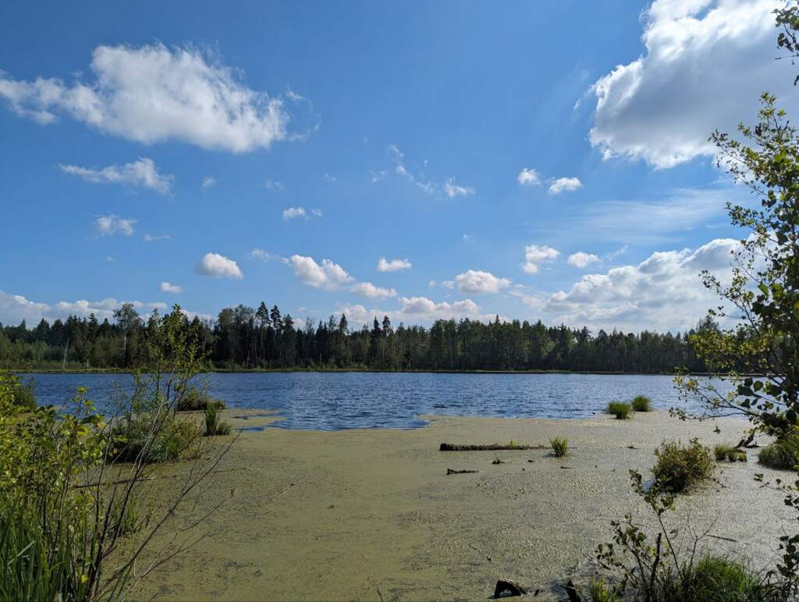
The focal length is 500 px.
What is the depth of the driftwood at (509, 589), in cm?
496.1
